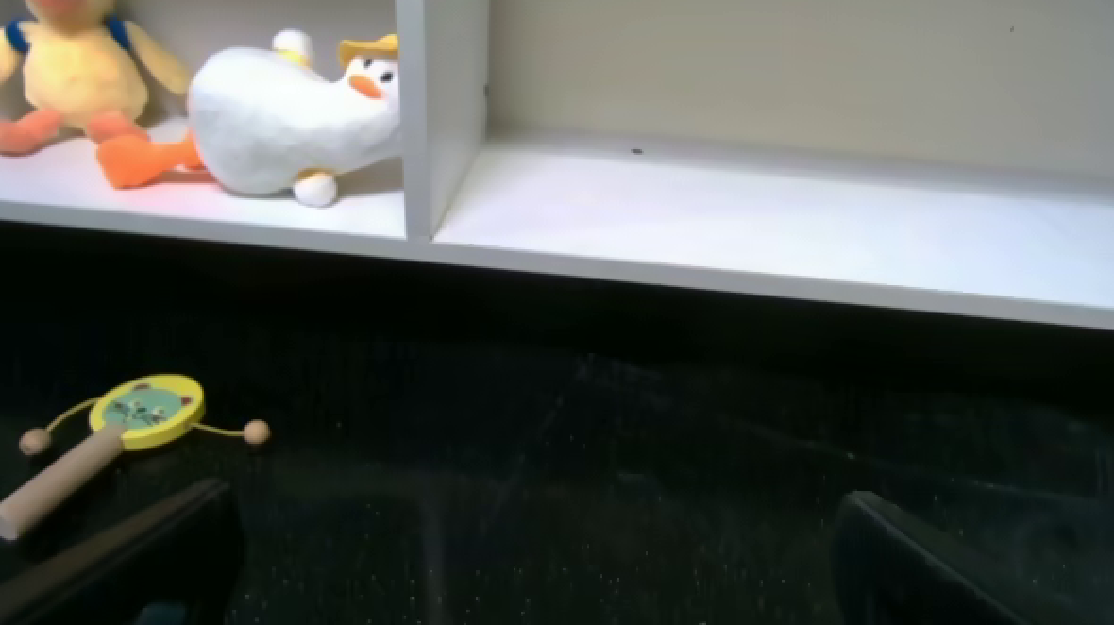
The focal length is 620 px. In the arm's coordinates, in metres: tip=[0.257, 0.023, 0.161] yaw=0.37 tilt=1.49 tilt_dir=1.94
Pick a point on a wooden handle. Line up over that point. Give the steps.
Wooden handle: pixel (38, 497)
Going straight down, the gripper lands: below the picture
Gap right in the picture: about -0.205 m
Gap up in the picture: about 0.101 m
Picture right, in the arm's axes = (cos(yaw), sin(yaw)) = (cos(0.37), sin(0.37)) = (0.932, 0.362)
Picture up, in the arm's axes = (-sin(yaw), cos(yaw)) = (-0.362, 0.932)
Move = gap right * picture right + gap up * picture up = -0.205 * (0.932, 0.362) + 0.101 * (-0.362, 0.932) = (-0.228, 0.020) m
New position = tip + move = (0.257, 0.023) + (-0.228, 0.020) = (0.029, 0.043) m
Length of the move = sqrt((-0.228)^2 + 0.020^2) = 0.229 m
Already lined up (within 0.02 m)? 0.229 >= 0.02, so no
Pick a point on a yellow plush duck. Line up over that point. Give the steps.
Yellow plush duck: pixel (84, 85)
Going straight down, the gripper lands: below the picture
Gap right in the picture: about -0.287 m
Gap up in the picture: about 0.323 m
Picture right, in the arm's axes = (cos(yaw), sin(yaw)) = (cos(0.37), sin(0.37)) = (0.932, 0.362)
Picture up, in the arm's axes = (-sin(yaw), cos(yaw)) = (-0.362, 0.932)
Move = gap right * picture right + gap up * picture up = -0.287 * (0.932, 0.362) + 0.323 * (-0.362, 0.932) = (-0.384, 0.197) m
New position = tip + move = (0.257, 0.023) + (-0.384, 0.197) = (-0.127, 0.220) m
Length of the move = sqrt((-0.384)^2 + 0.197^2) = 0.432 m
Already lined up (within 0.02 m)? 0.432 >= 0.02, so no
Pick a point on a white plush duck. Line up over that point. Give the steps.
White plush duck: pixel (289, 129)
Going straight down, the gripper lands: below the picture
Gap right in the picture: about -0.132 m
Gap up in the picture: about 0.251 m
Picture right, in the arm's axes = (cos(yaw), sin(yaw)) = (cos(0.37), sin(0.37)) = (0.932, 0.362)
Picture up, in the arm's axes = (-sin(yaw), cos(yaw)) = (-0.362, 0.932)
Move = gap right * picture right + gap up * picture up = -0.132 * (0.932, 0.362) + 0.251 * (-0.362, 0.932) = (-0.214, 0.186) m
New position = tip + move = (0.257, 0.023) + (-0.214, 0.186) = (0.043, 0.209) m
Length of the move = sqrt((-0.214)^2 + 0.186^2) = 0.284 m
Already lined up (within 0.02 m)? 0.284 >= 0.02, so no
